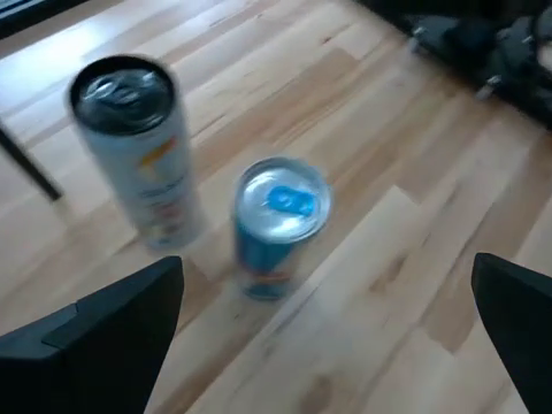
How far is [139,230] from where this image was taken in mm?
290

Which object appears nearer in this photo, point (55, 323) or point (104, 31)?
point (55, 323)

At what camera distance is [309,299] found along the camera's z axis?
313 mm

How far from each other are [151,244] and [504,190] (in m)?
0.358

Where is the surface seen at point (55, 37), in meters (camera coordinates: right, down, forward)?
(-0.241, -0.186, 0.418)

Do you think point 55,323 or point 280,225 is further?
point 280,225

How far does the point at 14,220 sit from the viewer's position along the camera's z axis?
31.9 centimetres

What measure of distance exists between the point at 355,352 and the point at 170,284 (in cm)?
24.0

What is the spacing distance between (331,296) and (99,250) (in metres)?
0.198

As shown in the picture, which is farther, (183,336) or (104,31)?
(104,31)

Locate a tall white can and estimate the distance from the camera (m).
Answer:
[135, 150], 0.192 m

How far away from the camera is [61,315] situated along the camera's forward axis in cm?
7.2

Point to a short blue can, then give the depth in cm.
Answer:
(280, 230), 19.5 cm

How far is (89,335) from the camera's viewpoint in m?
0.066

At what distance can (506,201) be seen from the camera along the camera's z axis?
381 millimetres

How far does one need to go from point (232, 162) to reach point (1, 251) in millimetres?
205

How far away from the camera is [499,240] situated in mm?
358

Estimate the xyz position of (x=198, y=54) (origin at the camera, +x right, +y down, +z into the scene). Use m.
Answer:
(-0.088, -0.174, 0.429)

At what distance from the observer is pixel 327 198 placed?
209 mm
